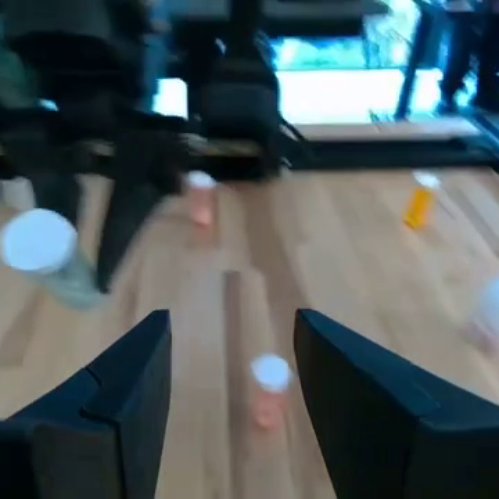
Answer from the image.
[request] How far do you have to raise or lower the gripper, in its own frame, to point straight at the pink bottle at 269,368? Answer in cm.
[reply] 13 cm down
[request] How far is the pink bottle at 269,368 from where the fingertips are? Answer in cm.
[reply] 22 cm
